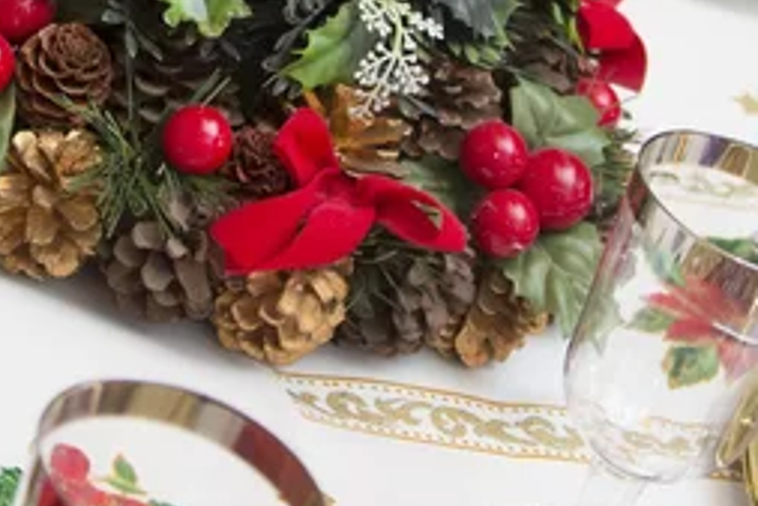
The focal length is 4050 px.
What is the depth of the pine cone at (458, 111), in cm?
138.2
